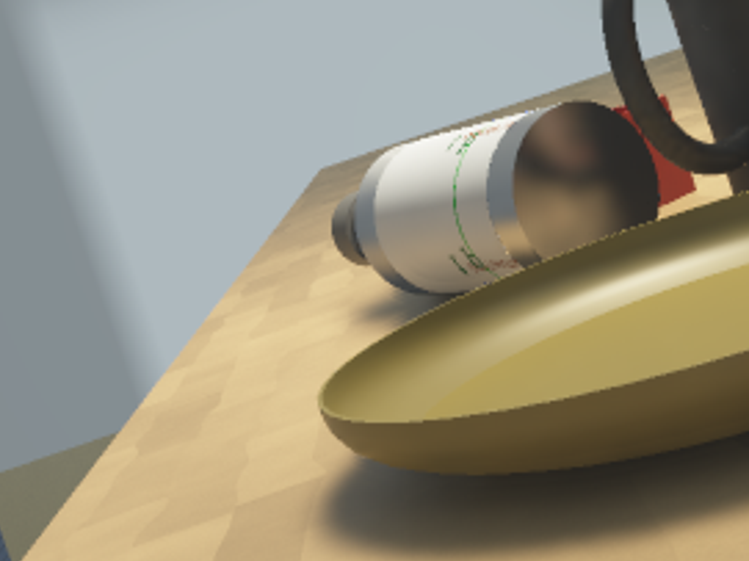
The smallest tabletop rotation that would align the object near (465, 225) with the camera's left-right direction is 61 deg.
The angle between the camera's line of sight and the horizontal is 7 deg.
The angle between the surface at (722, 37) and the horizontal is 89 deg.
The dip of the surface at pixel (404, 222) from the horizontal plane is 81 deg.
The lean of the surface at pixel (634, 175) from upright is 0 deg.
